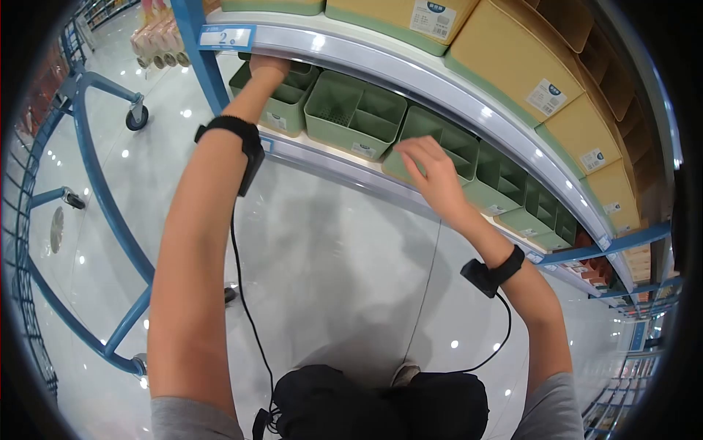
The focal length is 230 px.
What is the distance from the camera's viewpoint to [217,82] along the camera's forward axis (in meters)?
0.28

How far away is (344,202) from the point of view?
575mm

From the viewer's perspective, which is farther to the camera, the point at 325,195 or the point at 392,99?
the point at 325,195

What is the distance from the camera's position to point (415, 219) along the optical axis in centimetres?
59.5

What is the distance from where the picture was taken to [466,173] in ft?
1.26

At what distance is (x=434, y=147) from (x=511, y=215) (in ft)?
1.12

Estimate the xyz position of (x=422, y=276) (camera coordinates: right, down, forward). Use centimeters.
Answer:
(20.1, 14.6, 55.8)

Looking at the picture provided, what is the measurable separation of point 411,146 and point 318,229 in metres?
0.33

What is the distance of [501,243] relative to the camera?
245mm

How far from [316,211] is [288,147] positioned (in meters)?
0.17

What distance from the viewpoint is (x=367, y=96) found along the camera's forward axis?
384 millimetres

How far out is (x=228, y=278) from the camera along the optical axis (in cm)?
46.6

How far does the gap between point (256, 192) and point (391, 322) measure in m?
0.47

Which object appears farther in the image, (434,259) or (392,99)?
(434,259)

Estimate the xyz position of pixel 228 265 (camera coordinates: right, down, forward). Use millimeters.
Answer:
(-282, 107, 484)

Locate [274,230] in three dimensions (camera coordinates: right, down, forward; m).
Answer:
(-0.171, 0.022, 0.527)

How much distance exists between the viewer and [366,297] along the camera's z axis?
524 mm

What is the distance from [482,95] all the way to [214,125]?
29.7 centimetres

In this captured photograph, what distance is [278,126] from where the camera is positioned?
1.373ft

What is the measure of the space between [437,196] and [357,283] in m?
0.33
